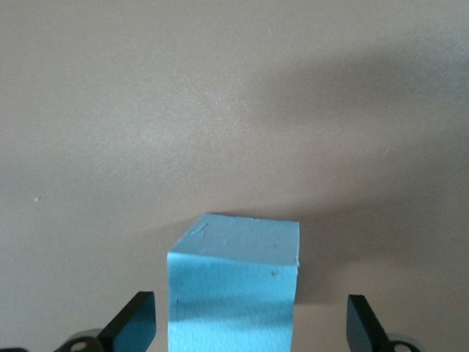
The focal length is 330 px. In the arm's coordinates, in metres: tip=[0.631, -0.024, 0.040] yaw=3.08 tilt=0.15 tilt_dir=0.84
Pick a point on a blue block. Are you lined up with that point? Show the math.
Blue block: pixel (232, 266)
Going straight down, the gripper lands at: (251, 313)
Offset right in the image ≈ -0.004 m
Offset up in the image ≈ 0.036 m
Image right, in the arm's axes = (cos(yaw), sin(yaw)) = (cos(3.08), sin(3.08)) = (-0.998, 0.062)
Image up, in the arm's axes = (-sin(yaw), cos(yaw)) = (-0.062, -0.998)
Move = offset right × image right + offset up × image up = -0.004 × (-0.998, 0.062) + 0.036 × (-0.062, -0.998) = (0.002, -0.036) m
New position = tip + move = (0.631, -0.024) + (0.002, -0.036) = (0.633, -0.060) m
Length of the move = √(0.002² + (-0.036)²) = 0.036 m
Lined up (within 0.02 m)? 0.036 ≥ 0.02, so no
